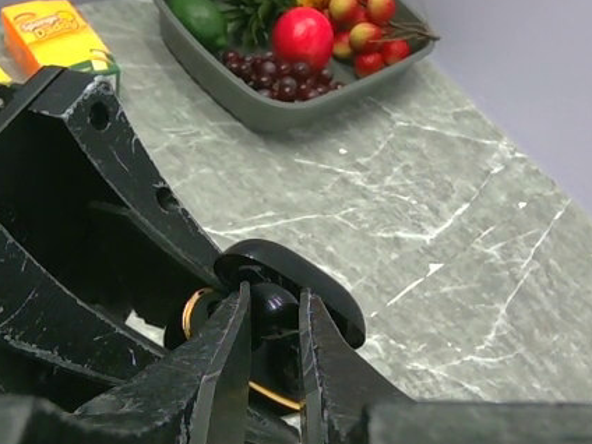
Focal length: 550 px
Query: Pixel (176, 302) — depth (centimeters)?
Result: It's 18.4 centimeters away.
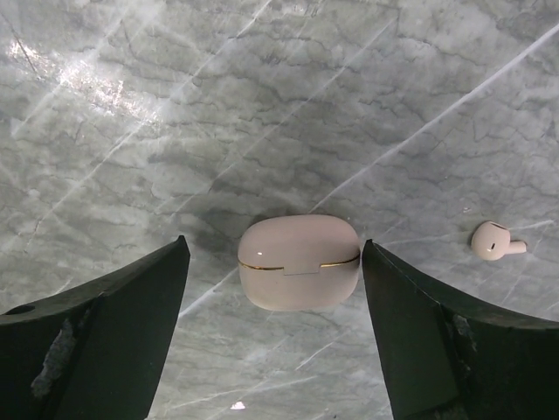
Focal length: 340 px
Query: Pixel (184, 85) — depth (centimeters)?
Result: It's 12.8 centimeters away.
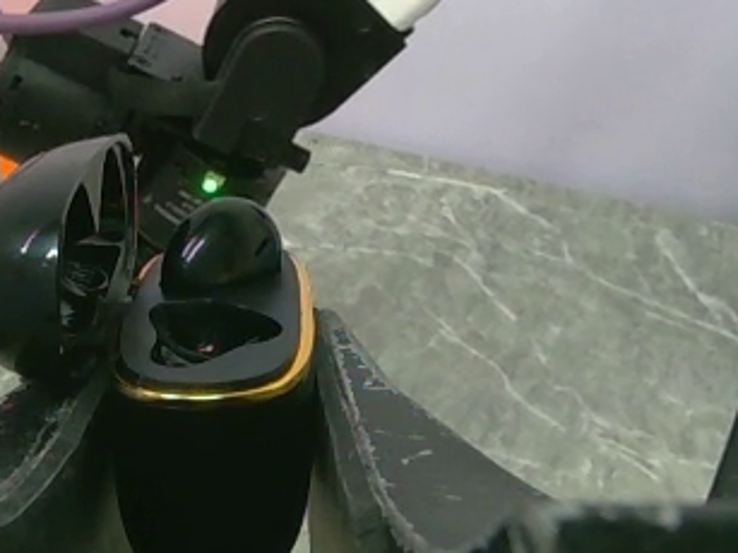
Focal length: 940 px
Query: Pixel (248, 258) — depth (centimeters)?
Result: It's 12.5 centimeters away.
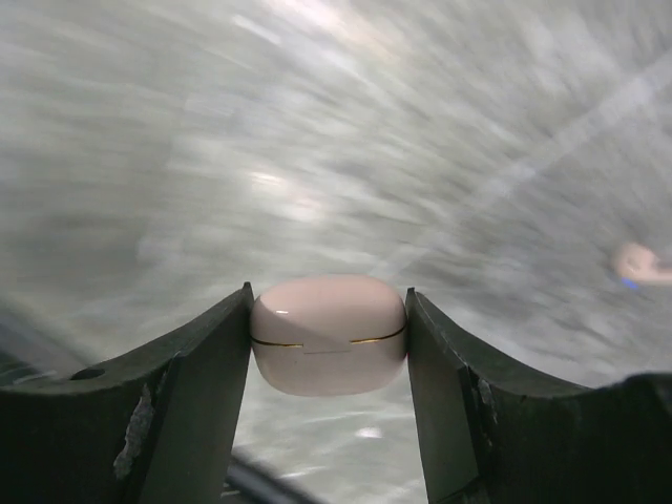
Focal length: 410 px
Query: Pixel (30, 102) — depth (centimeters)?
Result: It's 26.0 centimeters away.
